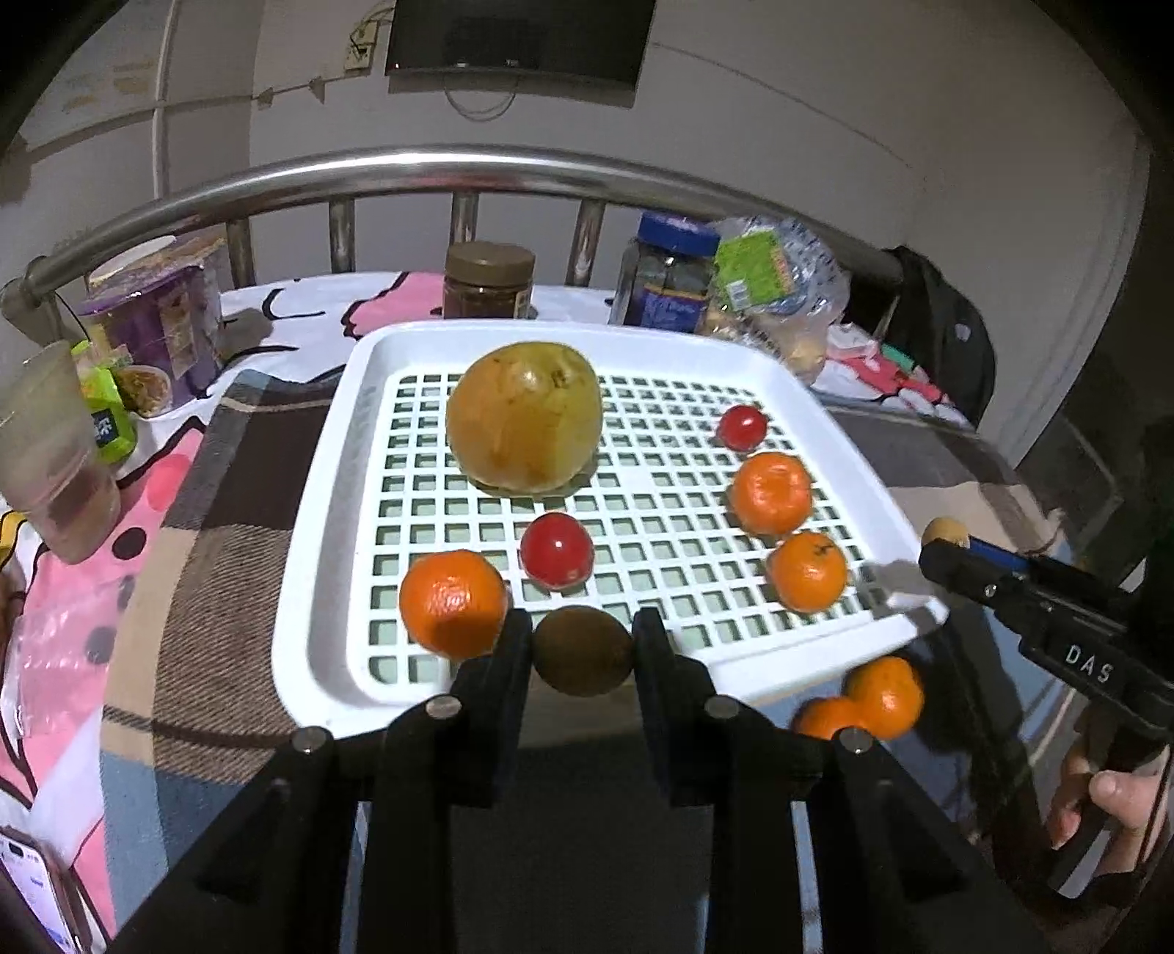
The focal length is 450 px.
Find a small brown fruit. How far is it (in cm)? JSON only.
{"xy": [582, 660], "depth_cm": 10.4}
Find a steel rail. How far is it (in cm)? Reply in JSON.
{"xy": [439, 169], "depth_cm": 35.6}
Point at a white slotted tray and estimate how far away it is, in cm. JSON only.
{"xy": [322, 514], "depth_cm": 15.8}
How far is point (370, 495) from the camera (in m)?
0.20
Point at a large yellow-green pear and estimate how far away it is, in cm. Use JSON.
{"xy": [525, 414], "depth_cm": 17.0}
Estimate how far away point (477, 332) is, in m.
0.28
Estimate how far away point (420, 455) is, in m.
0.22
